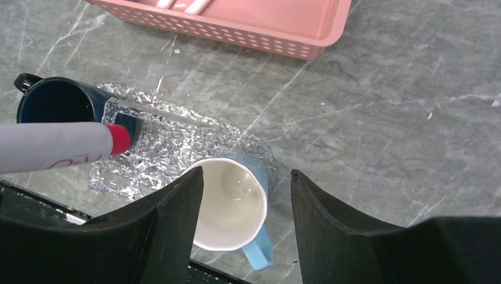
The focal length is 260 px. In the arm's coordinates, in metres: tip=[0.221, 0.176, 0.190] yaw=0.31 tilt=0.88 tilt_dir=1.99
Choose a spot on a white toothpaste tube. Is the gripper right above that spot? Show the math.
White toothpaste tube: at (41, 146)
Where the gripper would land: (270, 155)
Gap right in the image ≈ -0.124 m
Gap up in the image ≈ 0.015 m
Image right, in the arm's axes = (cos(yaw), sin(yaw)) = (cos(0.31), sin(0.31)) = (0.952, 0.305)
Image up, in the arm's axes = (-sin(yaw), cos(yaw)) = (-0.305, 0.952)
Move = gap right * image right + gap up * image up = -0.124 * (0.952, 0.305) + 0.015 * (-0.305, 0.952) = (-0.123, -0.024) m
New position = tip + move = (0.221, 0.176) + (-0.123, -0.024) = (0.098, 0.152) m
Distance to move = sqrt((-0.123)^2 + (-0.024)^2) = 0.125 m
Lined up (within 0.02 m)? 0.125 >= 0.02, so no
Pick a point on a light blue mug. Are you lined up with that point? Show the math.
Light blue mug: at (234, 207)
Where the gripper would land: (270, 155)
Gap right in the image ≈ -0.044 m
Gap up in the image ≈ -0.065 m
Image right, in the arm's axes = (cos(yaw), sin(yaw)) = (cos(0.31), sin(0.31)) = (0.952, 0.305)
Image up, in the arm's axes = (-sin(yaw), cos(yaw)) = (-0.305, 0.952)
Move = gap right * image right + gap up * image up = -0.044 * (0.952, 0.305) + (-0.065) * (-0.305, 0.952) = (-0.022, -0.075) m
New position = tip + move = (0.221, 0.176) + (-0.022, -0.075) = (0.199, 0.101) m
Distance to move = sqrt((-0.022)^2 + (-0.075)^2) = 0.078 m
Lined up (within 0.02 m)? 0.078 >= 0.02, so no
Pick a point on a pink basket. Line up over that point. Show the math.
Pink basket: at (249, 18)
Where the gripper would land: (270, 155)
Gap right in the image ≈ -0.027 m
Gap up in the image ≈ 0.176 m
Image right, in the arm's axes = (cos(yaw), sin(yaw)) = (cos(0.31), sin(0.31)) = (0.952, 0.305)
Image up, in the arm's axes = (-sin(yaw), cos(yaw)) = (-0.305, 0.952)
Move = gap right * image right + gap up * image up = -0.027 * (0.952, 0.305) + 0.176 * (-0.305, 0.952) = (-0.079, 0.159) m
New position = tip + move = (0.221, 0.176) + (-0.079, 0.159) = (0.142, 0.335) m
Distance to move = sqrt((-0.079)^2 + 0.159^2) = 0.178 m
Lined up to begin with (within 0.02 m)? 0.178 >= 0.02, so no
